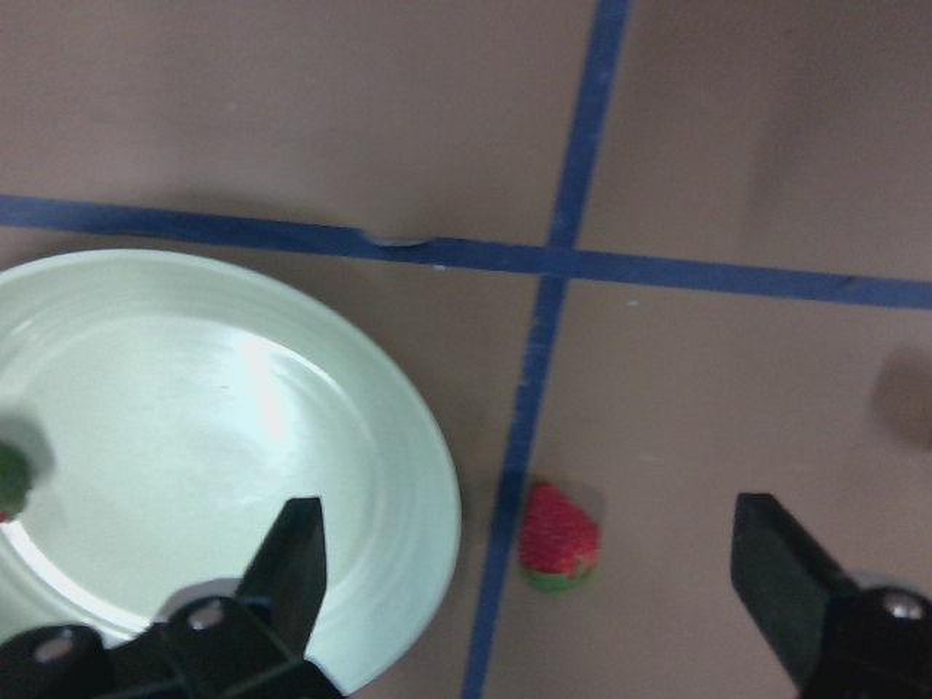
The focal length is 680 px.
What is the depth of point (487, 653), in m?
0.291
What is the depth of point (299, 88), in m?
0.194
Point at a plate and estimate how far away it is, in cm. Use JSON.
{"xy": [182, 393], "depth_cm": 22.8}
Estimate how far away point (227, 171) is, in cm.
20.3
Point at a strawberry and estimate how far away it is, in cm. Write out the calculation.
Pixel: (558, 539)
Edge pixels: (547, 590), (569, 502)
Span in pixels = sqrt((569 - 547)**2 + (590 - 502)**2) = 91 px
True span ~ 3.4 cm
Distance from the camera = focal length * true span / span in pixels = 680 * 3.4 / 91 = 25.4 cm
